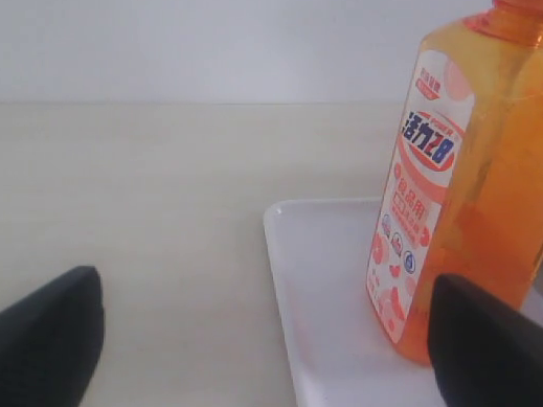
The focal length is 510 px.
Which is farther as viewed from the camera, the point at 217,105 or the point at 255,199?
the point at 217,105

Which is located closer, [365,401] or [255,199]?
[365,401]

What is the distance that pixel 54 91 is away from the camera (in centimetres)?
66.1

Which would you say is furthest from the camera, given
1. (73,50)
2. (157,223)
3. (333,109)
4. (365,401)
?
(333,109)

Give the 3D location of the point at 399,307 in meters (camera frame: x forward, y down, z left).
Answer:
(0.330, 0.066, -0.081)

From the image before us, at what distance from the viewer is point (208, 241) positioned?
1.469 ft

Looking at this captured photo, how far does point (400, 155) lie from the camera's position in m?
0.311

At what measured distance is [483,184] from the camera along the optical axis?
0.837ft

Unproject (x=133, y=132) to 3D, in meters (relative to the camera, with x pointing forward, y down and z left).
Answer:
(0.622, -0.086, 0.166)

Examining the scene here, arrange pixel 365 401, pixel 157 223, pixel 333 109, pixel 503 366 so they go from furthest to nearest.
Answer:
pixel 333 109, pixel 157 223, pixel 365 401, pixel 503 366

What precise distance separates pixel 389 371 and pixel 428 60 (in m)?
0.196

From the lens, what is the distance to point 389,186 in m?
0.330

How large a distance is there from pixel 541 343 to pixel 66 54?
0.654 m

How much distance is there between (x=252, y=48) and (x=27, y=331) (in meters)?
0.604

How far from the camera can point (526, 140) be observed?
0.786 ft

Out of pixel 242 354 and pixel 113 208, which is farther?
pixel 113 208

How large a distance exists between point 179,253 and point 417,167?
22.2cm

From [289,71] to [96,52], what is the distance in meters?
0.242

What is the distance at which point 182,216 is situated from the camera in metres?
0.478

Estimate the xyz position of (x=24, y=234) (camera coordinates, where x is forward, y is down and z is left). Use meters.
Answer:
(0.446, 0.026, 0.210)

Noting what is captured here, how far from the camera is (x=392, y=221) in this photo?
1.078 ft

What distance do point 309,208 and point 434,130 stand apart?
0.228 meters

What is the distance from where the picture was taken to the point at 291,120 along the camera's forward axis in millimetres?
667
